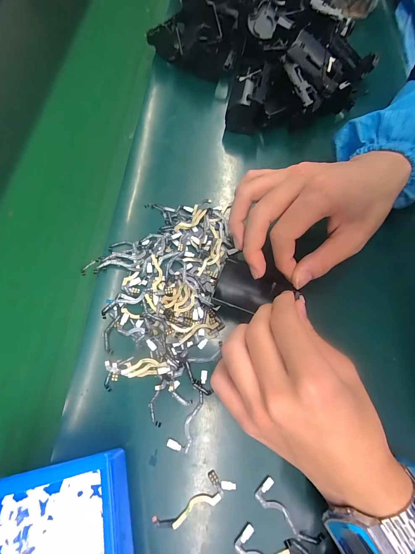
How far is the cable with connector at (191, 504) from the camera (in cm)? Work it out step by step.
Endpoints: (151, 520), (235, 484)
Actual span ≈ 6.8 cm
Span in the image = √((235 - 151)² + (520 - 484)²) = 91 px
Focal length ≈ 280 px
Depth = focal length × actual span / span in the image = 280 × 6.8 / 91 = 20.9 cm
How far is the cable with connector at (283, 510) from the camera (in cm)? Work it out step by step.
Endpoints: (260, 484), (316, 545)
Actual span ≈ 6.1 cm
Span in the image = √((316 - 260)² + (545 - 484)²) = 83 px
Depth = focal length × actual span / span in the image = 280 × 6.1 / 83 = 20.6 cm
